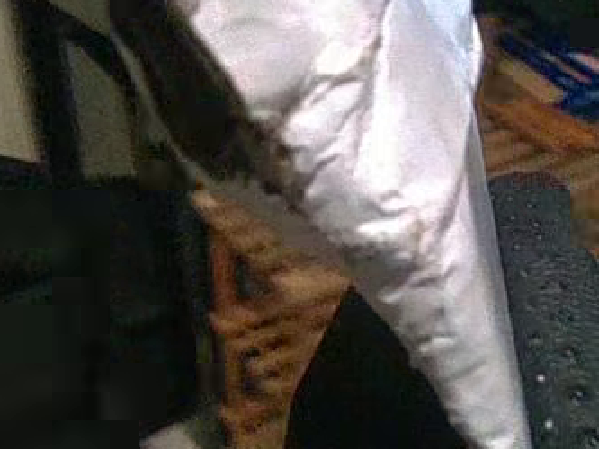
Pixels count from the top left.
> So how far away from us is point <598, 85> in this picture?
about 45.7 in
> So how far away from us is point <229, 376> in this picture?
about 37.7 in
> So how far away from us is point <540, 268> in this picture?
about 2.6 in
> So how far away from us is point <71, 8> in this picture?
about 37.0 in
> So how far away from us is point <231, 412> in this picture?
about 39.1 in
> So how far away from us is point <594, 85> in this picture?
about 45.6 in
